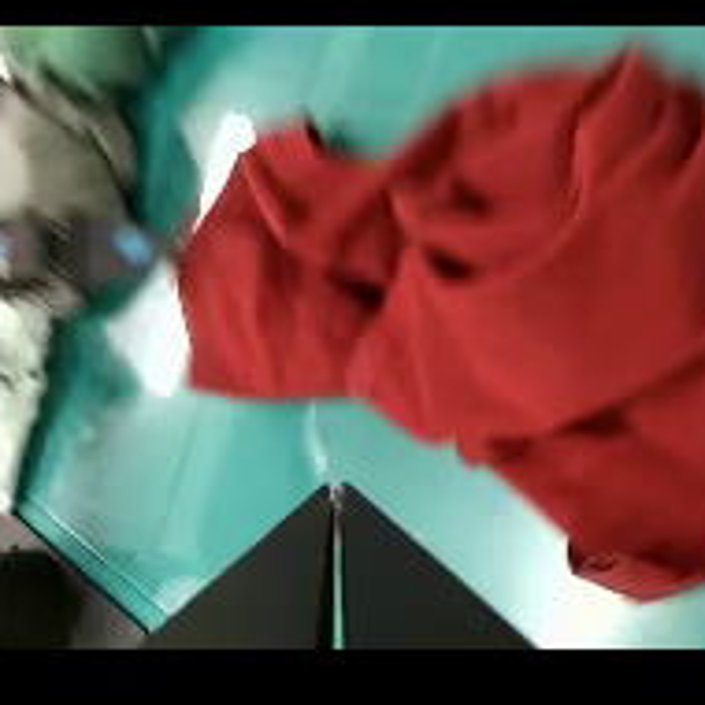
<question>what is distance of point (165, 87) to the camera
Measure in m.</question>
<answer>0.69 m</answer>
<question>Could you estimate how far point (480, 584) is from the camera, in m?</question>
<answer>0.46 m</answer>
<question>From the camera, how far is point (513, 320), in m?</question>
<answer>0.39 m</answer>
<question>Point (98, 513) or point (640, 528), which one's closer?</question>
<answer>point (640, 528)</answer>
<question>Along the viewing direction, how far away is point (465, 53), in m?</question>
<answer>0.52 m</answer>
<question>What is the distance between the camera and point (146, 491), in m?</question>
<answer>0.64 m</answer>
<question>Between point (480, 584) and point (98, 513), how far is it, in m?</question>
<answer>0.34 m</answer>
